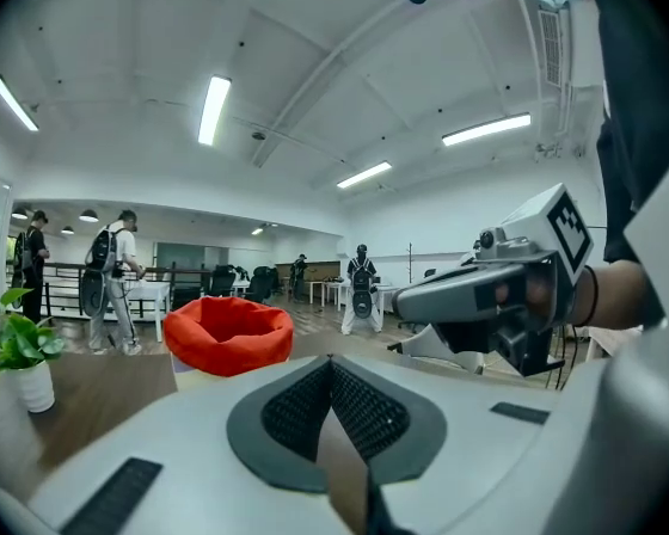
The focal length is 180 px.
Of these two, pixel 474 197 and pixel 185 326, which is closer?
pixel 185 326

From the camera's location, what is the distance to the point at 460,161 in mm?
2748

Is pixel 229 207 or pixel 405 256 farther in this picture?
pixel 405 256

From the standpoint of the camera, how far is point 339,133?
8.867ft

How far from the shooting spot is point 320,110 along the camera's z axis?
221.2cm

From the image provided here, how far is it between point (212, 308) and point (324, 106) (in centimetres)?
309.4

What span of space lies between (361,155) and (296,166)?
1.424 metres

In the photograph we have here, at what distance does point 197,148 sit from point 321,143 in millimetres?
2470

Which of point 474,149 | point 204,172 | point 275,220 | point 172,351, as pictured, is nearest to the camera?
point 172,351

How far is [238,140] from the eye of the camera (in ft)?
8.838

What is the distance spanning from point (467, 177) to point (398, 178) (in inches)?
56.90

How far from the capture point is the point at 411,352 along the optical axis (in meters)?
1.033

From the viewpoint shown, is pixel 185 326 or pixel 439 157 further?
pixel 439 157

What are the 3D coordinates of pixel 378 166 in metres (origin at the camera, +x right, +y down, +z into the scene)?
(0.745, -1.693, 2.769)

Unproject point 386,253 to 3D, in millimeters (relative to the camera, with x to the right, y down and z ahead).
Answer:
(1280, -338, 4362)

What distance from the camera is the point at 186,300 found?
3.427m

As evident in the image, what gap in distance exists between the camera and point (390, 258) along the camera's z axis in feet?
14.232

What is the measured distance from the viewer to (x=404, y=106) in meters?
2.029

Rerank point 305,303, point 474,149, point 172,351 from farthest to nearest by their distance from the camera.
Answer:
point 305,303 → point 474,149 → point 172,351

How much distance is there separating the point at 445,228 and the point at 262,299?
141.65 inches

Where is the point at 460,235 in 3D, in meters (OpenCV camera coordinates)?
(2.450, -0.608, 3.111)

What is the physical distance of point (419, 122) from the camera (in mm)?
2249

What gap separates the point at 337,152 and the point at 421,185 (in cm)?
196.4
